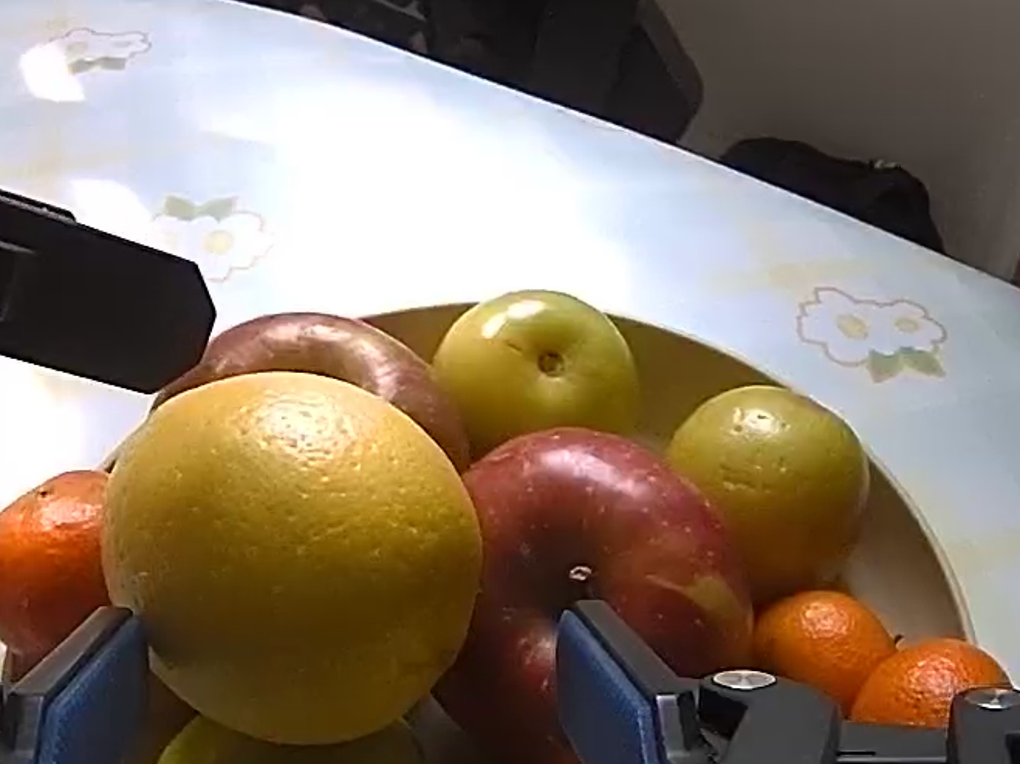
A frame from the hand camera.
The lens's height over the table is 22.4cm.
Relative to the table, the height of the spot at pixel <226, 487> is 10.9cm.
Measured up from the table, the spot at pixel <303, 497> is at 10.7cm.
